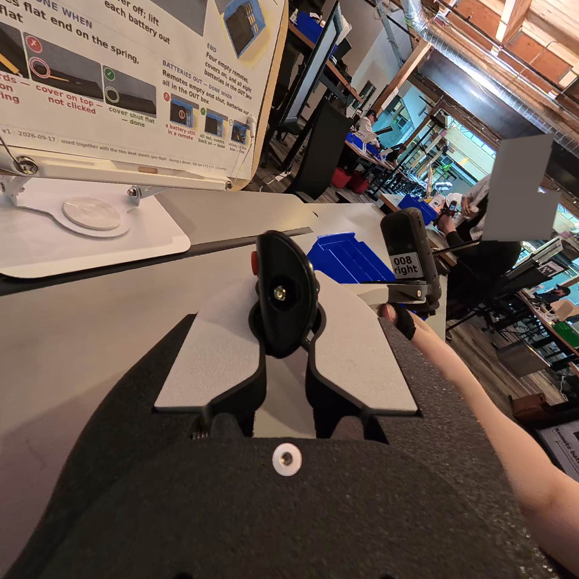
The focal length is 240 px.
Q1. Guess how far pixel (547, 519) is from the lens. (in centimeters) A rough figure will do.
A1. 32 centimeters

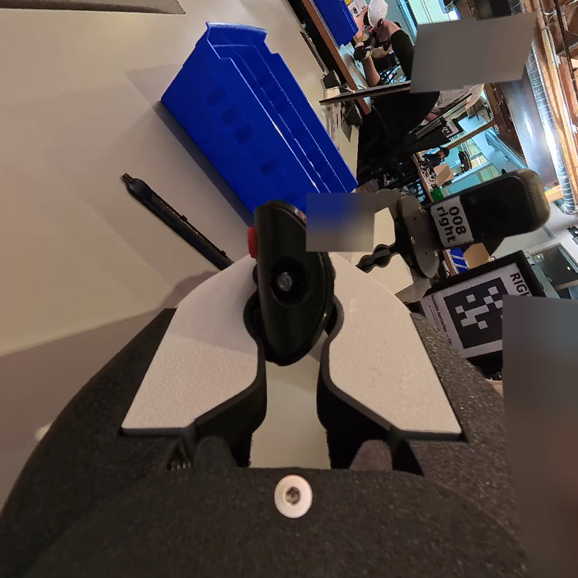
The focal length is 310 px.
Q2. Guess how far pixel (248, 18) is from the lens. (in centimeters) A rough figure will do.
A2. 82 centimeters

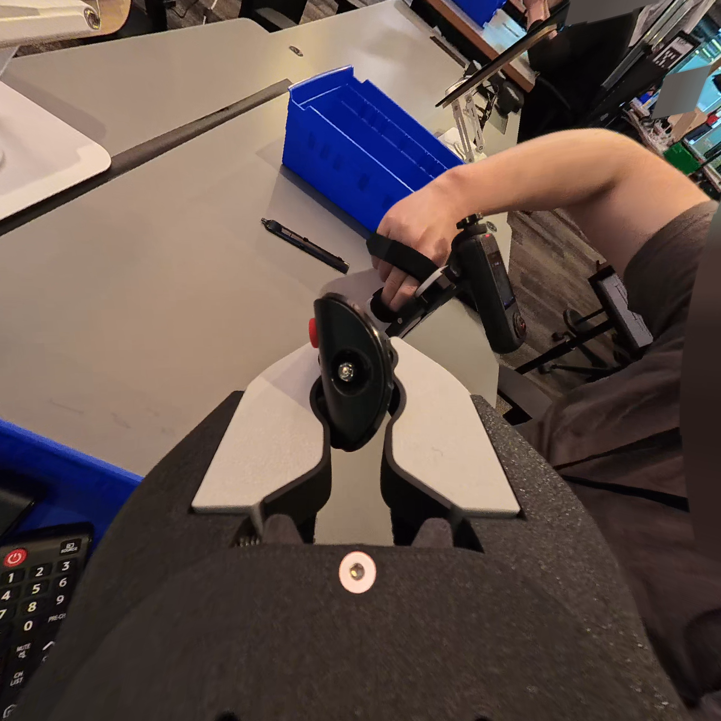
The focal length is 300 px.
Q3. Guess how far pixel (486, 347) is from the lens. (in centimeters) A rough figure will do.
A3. 52 centimeters

